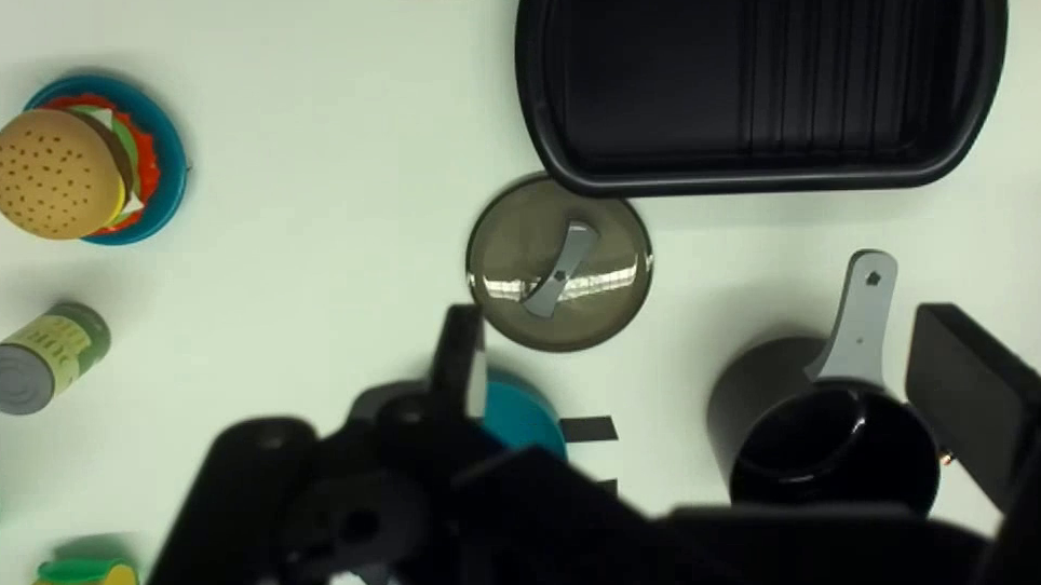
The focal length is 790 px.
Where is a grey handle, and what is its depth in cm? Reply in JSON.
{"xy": [577, 244], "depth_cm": 46.9}
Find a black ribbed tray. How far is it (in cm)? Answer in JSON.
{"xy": [765, 36], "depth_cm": 43.5}
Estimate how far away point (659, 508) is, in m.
0.533
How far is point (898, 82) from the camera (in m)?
0.442
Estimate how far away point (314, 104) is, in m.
0.454
